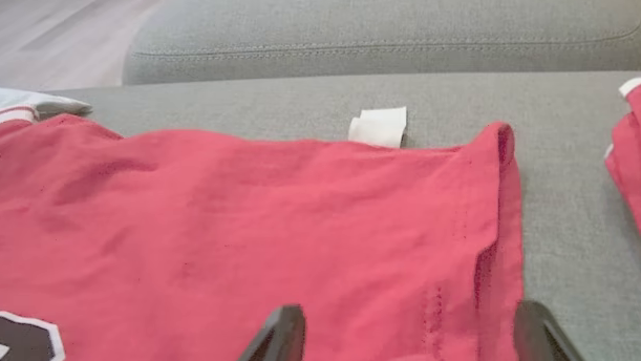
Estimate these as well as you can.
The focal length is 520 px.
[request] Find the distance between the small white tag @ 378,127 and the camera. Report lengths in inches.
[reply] roughly 10.5 in
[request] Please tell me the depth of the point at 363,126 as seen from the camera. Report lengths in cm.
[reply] roughly 26.8 cm
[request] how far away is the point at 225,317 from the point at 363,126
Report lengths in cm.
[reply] roughly 12.8 cm
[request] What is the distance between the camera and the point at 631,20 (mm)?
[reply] roughly 462 mm
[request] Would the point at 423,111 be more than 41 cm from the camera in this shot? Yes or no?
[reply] no
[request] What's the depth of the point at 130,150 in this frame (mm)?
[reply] roughly 258 mm
